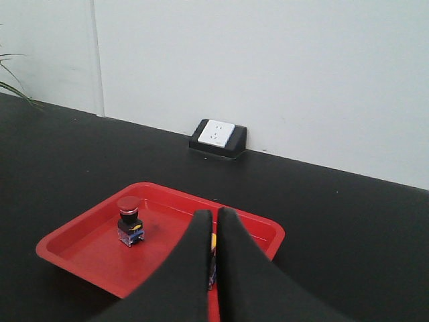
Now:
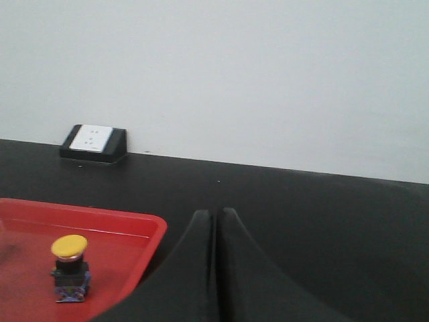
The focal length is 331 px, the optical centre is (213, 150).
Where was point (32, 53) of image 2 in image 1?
[174, 53]
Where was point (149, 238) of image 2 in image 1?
[268, 242]
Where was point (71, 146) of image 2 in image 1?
[199, 139]
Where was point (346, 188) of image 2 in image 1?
out of view
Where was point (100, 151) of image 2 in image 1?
[223, 146]
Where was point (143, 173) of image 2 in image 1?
[260, 172]
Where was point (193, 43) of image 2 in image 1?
[325, 48]
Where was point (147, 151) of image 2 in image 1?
[264, 150]
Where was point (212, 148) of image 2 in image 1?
[331, 155]
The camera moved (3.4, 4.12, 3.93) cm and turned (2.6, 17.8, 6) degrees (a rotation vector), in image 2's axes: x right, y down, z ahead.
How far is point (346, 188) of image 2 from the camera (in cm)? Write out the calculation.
Match in image 1: out of view, so can't triangulate
Estimated depth ≈ 78.2 cm
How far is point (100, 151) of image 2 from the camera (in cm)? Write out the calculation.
Match in image 1: (223, 146)
Lens distortion: small
Corrected for the turn = (223, 146) rotated by (-2.6, -17.8, -6) degrees = (118, 166)
Parallax in x = 118 - 100 = 18 px
Pixels from centre = 118 - 213 = -95 px
Depth = (focal length × move right - pixels from centre × move ahead) / parallax = (331 × 3.4 - (-95) × 3.93) / 18 = (1125.4 - (-373.35)) / 18 = 1498.75 / 18 = 83.3 cm
